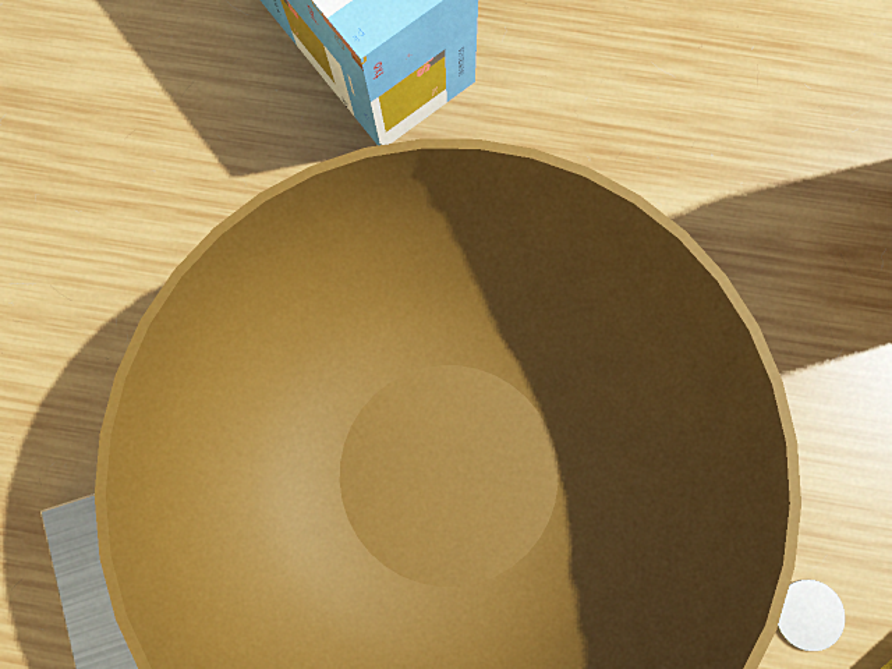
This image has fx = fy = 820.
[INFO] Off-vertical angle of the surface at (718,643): 17°
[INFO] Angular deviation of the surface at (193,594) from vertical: 27°
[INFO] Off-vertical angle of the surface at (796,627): 90°
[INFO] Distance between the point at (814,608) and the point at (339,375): 0.18 m
